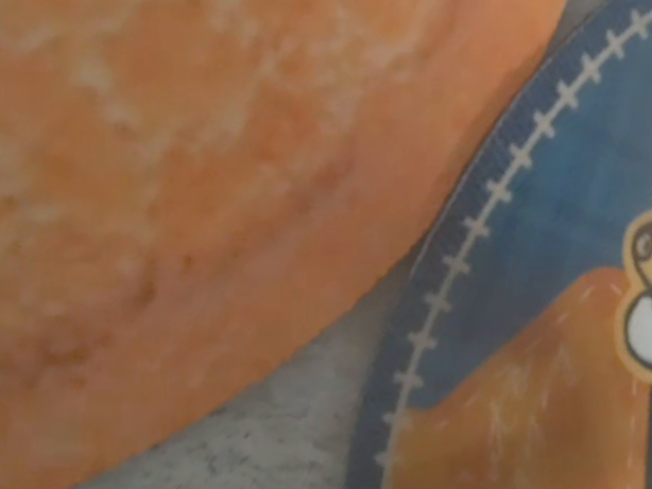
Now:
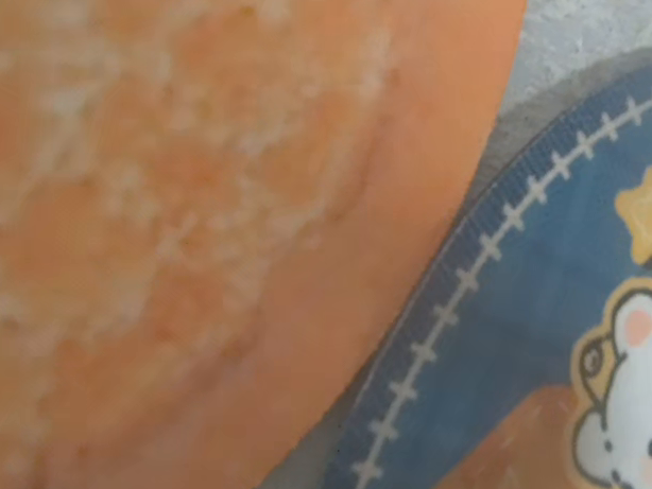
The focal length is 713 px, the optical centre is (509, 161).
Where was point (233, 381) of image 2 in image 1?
[325, 207]
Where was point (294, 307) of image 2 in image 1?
[384, 139]
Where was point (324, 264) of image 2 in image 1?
[412, 100]
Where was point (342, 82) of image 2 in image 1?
out of view
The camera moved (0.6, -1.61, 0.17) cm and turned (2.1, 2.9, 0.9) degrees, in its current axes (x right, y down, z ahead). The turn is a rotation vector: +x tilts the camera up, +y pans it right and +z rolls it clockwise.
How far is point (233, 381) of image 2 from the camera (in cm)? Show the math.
Same point in image 1: (325, 207)
Lens distortion: small, but non-square pixels can throw off triangulation
Depth by eye ≈ 8.8 cm
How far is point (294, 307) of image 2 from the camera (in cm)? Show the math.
Same point in image 1: (384, 139)
Lens distortion: small, but non-square pixels can throw off triangulation
Depth by eye ≈ 9.0 cm
